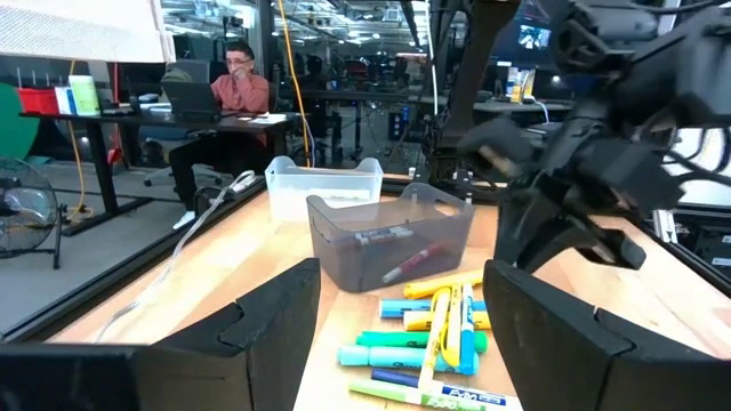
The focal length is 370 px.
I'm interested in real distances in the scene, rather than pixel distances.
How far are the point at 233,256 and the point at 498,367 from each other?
0.35 metres

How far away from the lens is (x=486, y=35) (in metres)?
0.56

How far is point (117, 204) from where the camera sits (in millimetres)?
2835

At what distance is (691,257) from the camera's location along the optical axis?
1.827 feet

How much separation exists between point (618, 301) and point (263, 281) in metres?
0.42

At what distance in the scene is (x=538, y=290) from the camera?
0.08m

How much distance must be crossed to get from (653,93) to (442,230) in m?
0.24

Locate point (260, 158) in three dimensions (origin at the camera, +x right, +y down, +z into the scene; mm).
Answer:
(-744, -358, 2561)

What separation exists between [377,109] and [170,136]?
1868 millimetres

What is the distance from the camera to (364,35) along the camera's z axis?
12.332 feet

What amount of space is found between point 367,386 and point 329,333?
80mm

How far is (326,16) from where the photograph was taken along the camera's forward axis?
12.276 feet

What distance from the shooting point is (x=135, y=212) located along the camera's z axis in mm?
2831

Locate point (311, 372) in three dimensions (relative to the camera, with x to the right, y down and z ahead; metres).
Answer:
(-0.048, 0.138, 0.312)

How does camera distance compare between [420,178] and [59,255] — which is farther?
[59,255]

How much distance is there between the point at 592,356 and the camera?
0.06m

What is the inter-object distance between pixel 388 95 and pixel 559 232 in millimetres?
3016

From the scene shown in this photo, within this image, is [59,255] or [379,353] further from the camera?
[59,255]

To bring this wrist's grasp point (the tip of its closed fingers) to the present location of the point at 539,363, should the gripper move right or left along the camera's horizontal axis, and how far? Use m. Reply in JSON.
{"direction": "right", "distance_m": 0.026}

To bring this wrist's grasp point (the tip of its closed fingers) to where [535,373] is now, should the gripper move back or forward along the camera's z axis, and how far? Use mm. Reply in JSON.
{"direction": "back", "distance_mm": 31}

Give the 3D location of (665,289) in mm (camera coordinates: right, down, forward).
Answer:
(380, 102, 468)

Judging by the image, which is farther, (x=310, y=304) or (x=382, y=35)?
(x=382, y=35)

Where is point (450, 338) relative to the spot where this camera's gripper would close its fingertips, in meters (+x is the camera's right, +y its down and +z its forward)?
(0.061, 0.093, 0.211)

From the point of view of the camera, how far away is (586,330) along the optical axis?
6.5 centimetres

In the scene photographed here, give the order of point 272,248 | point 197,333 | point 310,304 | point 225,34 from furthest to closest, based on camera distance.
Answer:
point 225,34
point 272,248
point 310,304
point 197,333

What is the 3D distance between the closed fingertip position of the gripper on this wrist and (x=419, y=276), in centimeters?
36.4

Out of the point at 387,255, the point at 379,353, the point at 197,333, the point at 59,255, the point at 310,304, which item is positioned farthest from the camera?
the point at 59,255
